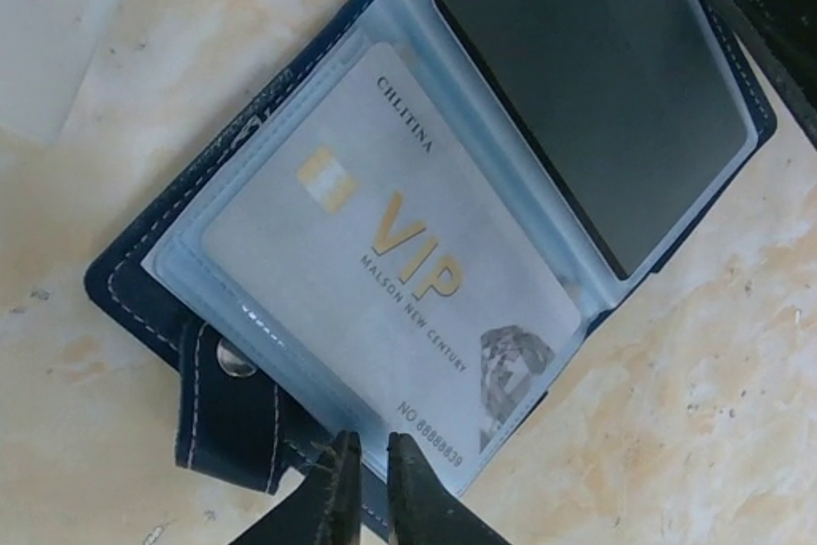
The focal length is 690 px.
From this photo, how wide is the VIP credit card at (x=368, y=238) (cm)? 5.4cm
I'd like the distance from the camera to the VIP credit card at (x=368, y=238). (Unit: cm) 14.2cm
